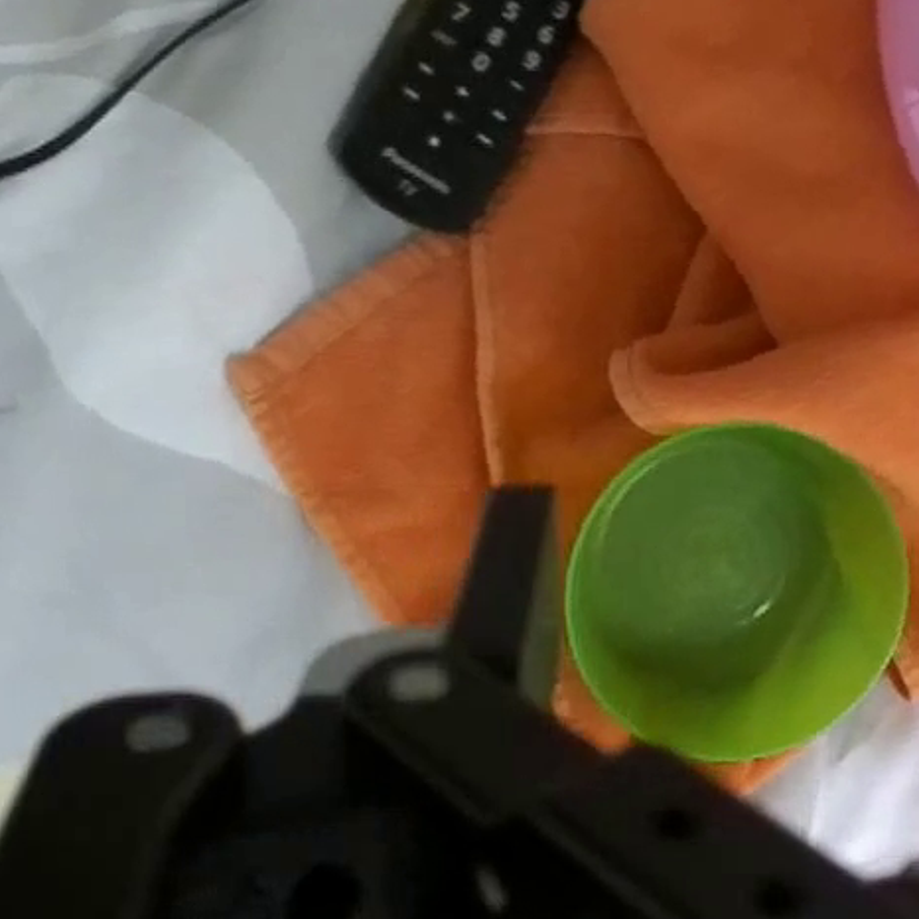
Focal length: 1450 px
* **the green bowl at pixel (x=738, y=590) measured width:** 12.5cm
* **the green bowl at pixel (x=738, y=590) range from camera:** 54.0cm
